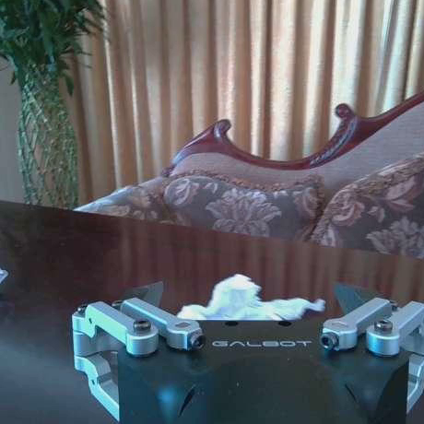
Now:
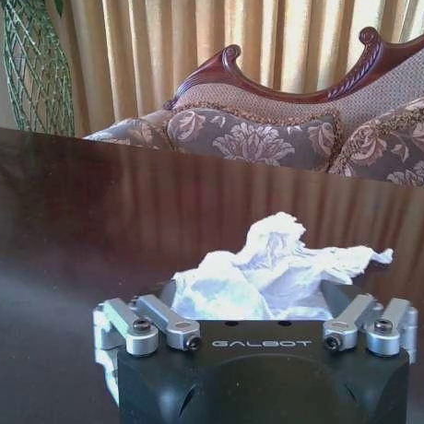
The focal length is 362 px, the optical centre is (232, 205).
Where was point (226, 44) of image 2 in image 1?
[218, 118]
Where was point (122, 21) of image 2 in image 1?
[125, 98]
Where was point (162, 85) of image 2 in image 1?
[161, 152]
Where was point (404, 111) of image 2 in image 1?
[377, 177]
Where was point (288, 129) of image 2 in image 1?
[275, 194]
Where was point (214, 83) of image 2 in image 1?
[207, 152]
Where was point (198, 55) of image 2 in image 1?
[194, 126]
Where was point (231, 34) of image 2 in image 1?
[224, 108]
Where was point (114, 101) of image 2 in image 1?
[116, 168]
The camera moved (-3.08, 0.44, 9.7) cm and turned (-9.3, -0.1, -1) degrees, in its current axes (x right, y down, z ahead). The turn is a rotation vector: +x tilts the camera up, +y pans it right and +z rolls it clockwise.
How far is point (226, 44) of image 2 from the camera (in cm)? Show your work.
In image 1: (218, 118)
Lens distortion: small
Corrected for the turn = (218, 118) rotated by (9.3, 0.1, 1) degrees = (220, 52)
Shift in y = 52 − 44 = 8 px, too small to triangulate
Estimated depth ≈ 209.5 cm
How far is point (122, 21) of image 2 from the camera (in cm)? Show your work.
In image 1: (125, 98)
Lens distortion: small
Corrected for the turn = (125, 98) rotated by (9.3, 0.1, 1) degrees = (121, 28)
Shift in y = 28 − 21 = 7 px, too small to triangulate
Estimated depth ≈ 224.4 cm
